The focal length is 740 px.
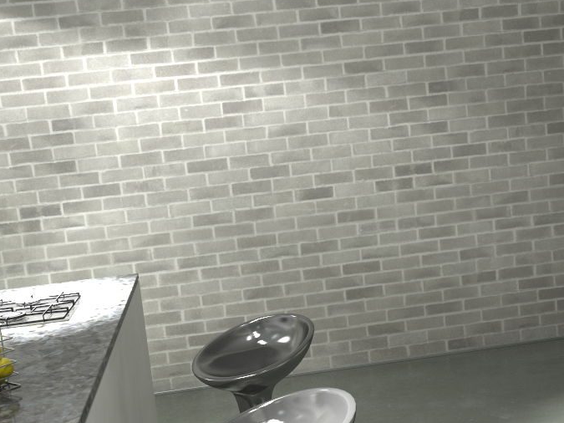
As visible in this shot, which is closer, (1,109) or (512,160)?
(1,109)

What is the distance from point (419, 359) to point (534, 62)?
214 cm

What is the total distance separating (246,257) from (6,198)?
61.5 inches

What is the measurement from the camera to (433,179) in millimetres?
4976

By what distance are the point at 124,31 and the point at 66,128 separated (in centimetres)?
70

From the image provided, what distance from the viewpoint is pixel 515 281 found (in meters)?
5.11

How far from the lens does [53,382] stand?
203 cm

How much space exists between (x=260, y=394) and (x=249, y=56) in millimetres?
2748

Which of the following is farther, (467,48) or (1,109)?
(467,48)

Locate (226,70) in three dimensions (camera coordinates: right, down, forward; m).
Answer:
(-0.35, -0.89, 4.75)

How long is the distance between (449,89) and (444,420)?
218 centimetres

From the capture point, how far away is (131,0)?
4641 millimetres

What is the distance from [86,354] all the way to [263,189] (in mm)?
2658

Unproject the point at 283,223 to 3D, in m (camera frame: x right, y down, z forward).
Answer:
(0.01, 0.08, 4.87)

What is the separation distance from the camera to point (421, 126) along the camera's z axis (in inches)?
194

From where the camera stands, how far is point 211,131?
15.6 feet

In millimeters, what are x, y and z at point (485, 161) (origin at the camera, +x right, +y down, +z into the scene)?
(1364, -333, 5010)

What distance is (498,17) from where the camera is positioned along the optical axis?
4.94 meters

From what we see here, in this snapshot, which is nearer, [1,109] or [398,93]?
[1,109]

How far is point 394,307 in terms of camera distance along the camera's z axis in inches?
197

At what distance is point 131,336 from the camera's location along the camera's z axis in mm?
3082
